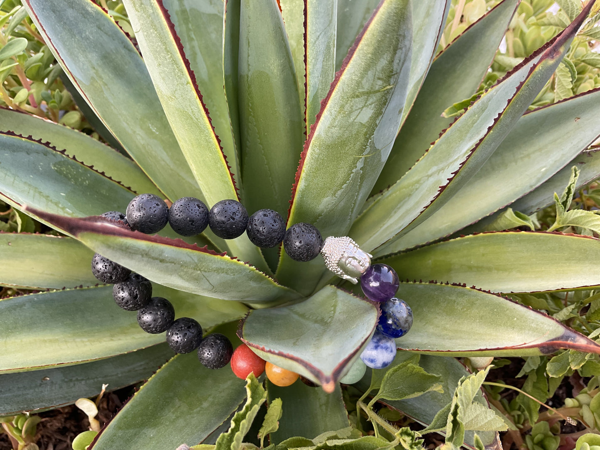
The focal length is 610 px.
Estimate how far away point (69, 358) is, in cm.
16.2
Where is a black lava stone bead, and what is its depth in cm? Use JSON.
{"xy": [147, 213], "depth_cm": 14.4}
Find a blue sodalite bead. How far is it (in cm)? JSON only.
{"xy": [379, 351], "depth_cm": 15.5}
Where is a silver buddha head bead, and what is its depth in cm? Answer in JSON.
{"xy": [345, 258], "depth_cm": 15.1}
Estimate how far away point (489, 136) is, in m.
0.147
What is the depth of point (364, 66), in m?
0.131
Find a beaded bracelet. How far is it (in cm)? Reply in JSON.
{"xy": [262, 237], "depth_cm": 15.3}
